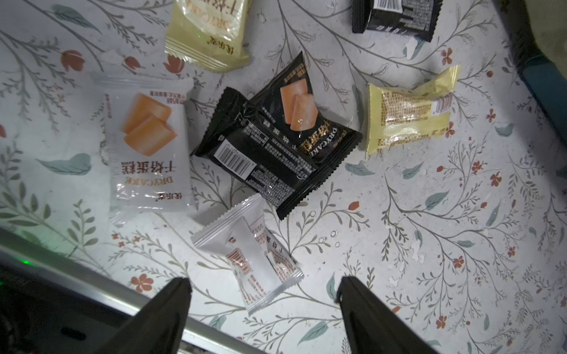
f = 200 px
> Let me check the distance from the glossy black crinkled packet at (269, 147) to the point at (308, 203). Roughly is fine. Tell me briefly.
It comes to 63 mm.
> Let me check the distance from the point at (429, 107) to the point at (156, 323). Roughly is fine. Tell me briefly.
It comes to 208 mm.
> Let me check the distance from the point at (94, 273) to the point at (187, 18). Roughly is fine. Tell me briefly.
It comes to 169 mm.
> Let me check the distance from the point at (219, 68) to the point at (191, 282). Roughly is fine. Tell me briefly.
It comes to 151 mm.
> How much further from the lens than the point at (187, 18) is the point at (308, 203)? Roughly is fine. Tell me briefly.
Roughly 57 mm farther from the camera.
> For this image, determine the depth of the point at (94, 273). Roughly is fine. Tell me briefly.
It's 138 mm away.
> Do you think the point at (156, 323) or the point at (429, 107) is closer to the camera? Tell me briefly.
That's the point at (156, 323).
